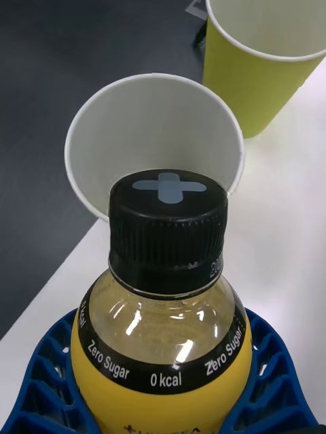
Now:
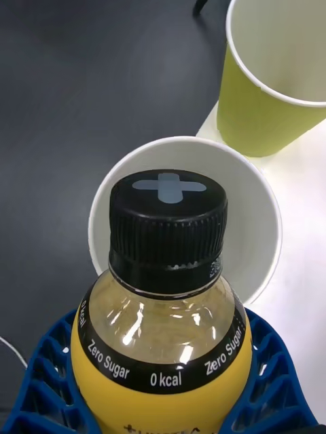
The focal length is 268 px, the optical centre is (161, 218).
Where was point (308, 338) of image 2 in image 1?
[278, 310]
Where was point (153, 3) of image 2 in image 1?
[157, 34]
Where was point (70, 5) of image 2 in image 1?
[82, 29]
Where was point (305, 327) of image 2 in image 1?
[277, 299]
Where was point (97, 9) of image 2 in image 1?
[106, 35]
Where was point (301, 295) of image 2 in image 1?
[274, 267]
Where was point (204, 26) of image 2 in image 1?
[202, 56]
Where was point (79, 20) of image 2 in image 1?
[88, 41]
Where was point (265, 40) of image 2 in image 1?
[244, 28]
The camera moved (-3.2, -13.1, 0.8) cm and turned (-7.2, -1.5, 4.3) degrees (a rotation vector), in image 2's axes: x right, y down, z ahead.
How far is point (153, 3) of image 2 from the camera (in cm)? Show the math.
Same point in image 1: (157, 34)
Lens distortion: small
With the camera's turn undone = (157, 34) rotated by (7.2, 1.5, -4.3) degrees = (147, -20)
Disparity in y = -20 - 3 = -23 px
Pixels from centre = -20 - 218 = -238 px
Depth = (focal length * move down - pixels from centre * move ahead) / disparity = (268 * (-13.1) - (-238) * 0.8) / (-23) = (-3510.8 - (-190.4)) / (-23) = -3320.4 / (-23) = 144.4 cm
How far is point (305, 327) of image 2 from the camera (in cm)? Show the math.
Same point in image 1: (277, 299)
Lens distortion: small
With the camera's turn undone = (277, 299) rotated by (7.2, 1.5, -4.3) degrees = (287, 255)
Disparity in y = 255 - 327 = -72 px
Pixels from centre = 255 - 218 = 37 px
Depth = (focal length * move down - pixels from centre * move ahead) / disparity = (268 * (-13.1) - 37 * 0.8) / (-72) = (-3510.8 - 29.6) / (-72) = -3540.4 / (-72) = 49.2 cm
